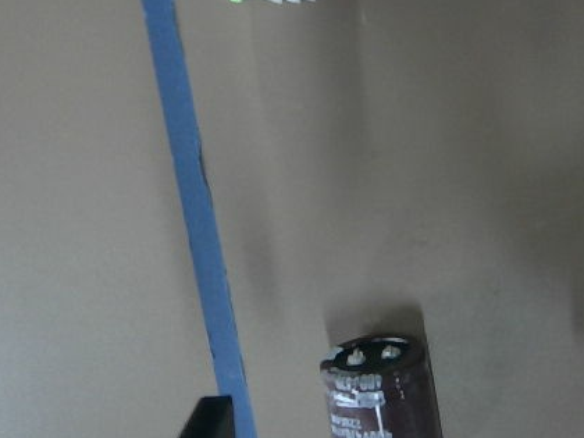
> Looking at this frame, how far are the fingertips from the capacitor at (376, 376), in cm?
around 1.5 centimetres
